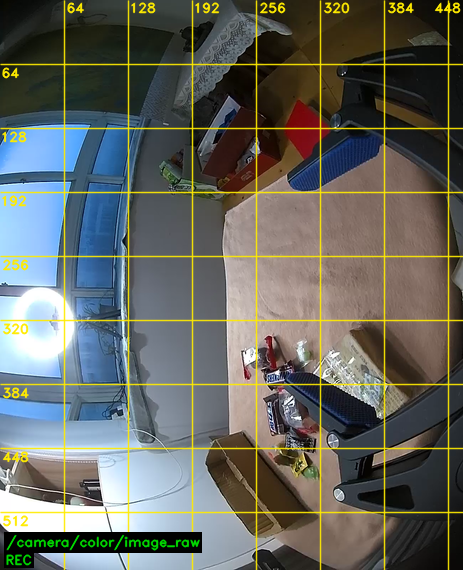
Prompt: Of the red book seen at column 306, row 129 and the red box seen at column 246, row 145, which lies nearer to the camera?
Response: red book

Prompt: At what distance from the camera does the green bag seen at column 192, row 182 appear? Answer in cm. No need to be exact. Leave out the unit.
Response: 82

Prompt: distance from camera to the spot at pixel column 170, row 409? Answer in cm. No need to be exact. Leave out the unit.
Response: 78

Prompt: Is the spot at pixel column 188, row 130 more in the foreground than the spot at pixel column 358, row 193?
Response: No.

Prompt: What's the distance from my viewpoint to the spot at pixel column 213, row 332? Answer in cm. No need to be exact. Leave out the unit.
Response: 90

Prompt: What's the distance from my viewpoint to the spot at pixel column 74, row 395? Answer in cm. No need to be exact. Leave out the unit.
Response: 110

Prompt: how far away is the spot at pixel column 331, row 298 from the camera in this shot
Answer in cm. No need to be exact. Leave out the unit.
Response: 25

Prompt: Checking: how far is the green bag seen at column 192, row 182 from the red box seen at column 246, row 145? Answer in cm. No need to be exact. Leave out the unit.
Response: 27

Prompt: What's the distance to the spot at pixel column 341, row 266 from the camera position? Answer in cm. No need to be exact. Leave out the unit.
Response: 24

